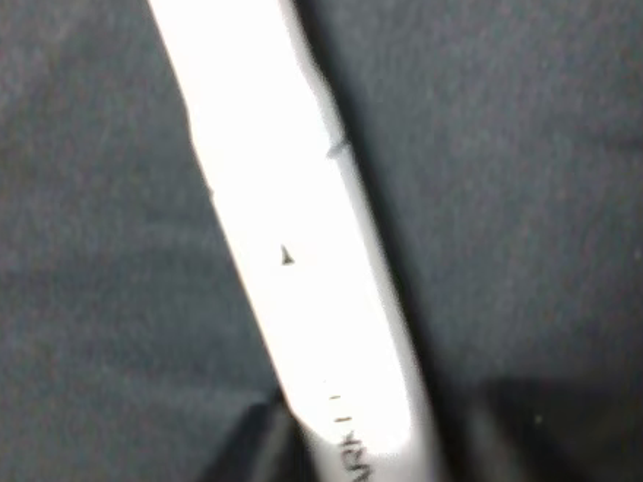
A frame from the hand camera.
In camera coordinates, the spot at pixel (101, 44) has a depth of 0.113 m.
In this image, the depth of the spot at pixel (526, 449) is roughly 0.101 m.
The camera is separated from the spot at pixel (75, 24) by 0.113 m.
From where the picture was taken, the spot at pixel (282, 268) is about 0.101 m away.
